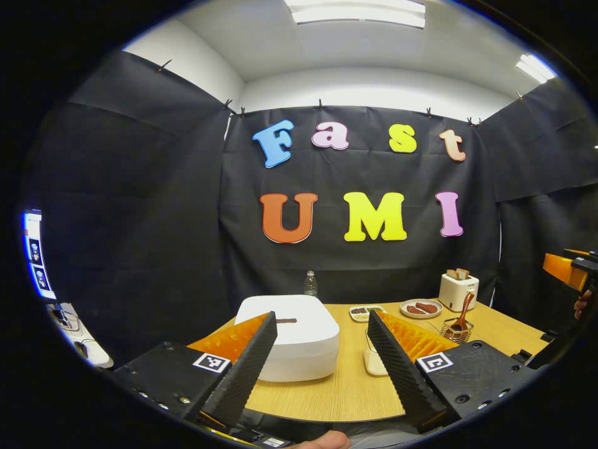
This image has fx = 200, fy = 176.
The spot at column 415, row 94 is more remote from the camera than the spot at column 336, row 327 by 64.7 cm.
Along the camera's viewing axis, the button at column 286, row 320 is 37.9 cm out.
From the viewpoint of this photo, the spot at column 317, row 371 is 31.1 cm away.
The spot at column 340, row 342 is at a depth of 51.2 cm.
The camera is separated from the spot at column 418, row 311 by 62.6 cm.
